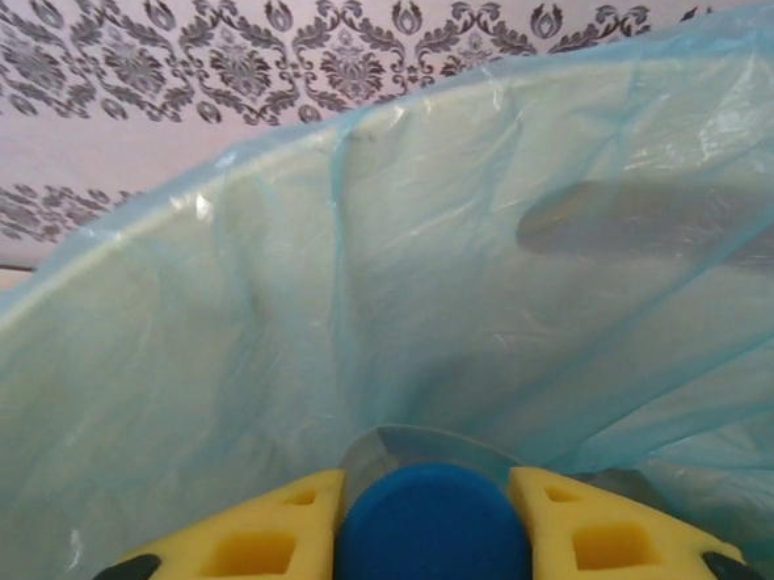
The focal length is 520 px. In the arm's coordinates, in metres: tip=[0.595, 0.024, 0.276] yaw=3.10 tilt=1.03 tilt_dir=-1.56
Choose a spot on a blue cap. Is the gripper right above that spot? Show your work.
Blue cap: pixel (433, 543)
Going straight down, the gripper lands at: (423, 499)
Offset right in the picture ≈ 0.002 m
Offset up in the picture ≈ -0.010 m
Picture right, in the arm's axes = (cos(yaw), sin(yaw)) = (cos(3.10), sin(3.10)) = (-0.999, 0.042)
Picture up, in the arm's axes = (-sin(yaw), cos(yaw)) = (-0.042, -0.999)
Move = offset right · picture right + offset up · picture up = 0.002 · (-0.999, 0.042) + (-0.010) · (-0.042, -0.999) = (-0.002, 0.010) m
Target = tip + move = (0.595, 0.024) + (-0.002, 0.010) = (0.593, 0.034) m
Length of the move = √((-0.002)² + 0.010²) = 0.010 m
Lined up (within 0.02 m)? 0.010 < 0.02, so yes
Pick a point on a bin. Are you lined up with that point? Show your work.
Bin: pixel (395, 247)
Going straight down, the gripper lands at: (423, 499)
Offset right in the picture ≈ -0.005 m
Offset up in the picture ≈ 0.052 m
Picture right, in the arm's axes = (cos(yaw), sin(yaw)) = (cos(3.10), sin(3.10)) = (-0.999, 0.042)
Picture up, in the arm's axes = (-sin(yaw), cos(yaw)) = (-0.042, -0.999)
Move = offset right · picture right + offset up · picture up = -0.005 · (-0.999, 0.042) + 0.052 · (-0.042, -0.999) = (0.003, -0.052) m
Target = tip + move = (0.595, 0.024) + (0.003, -0.052) = (0.598, -0.028) m
Length of the move = √(0.003² + (-0.052)²) = 0.052 m
Lined up (within 0.02 m)? 0.052 ≥ 0.02, so no
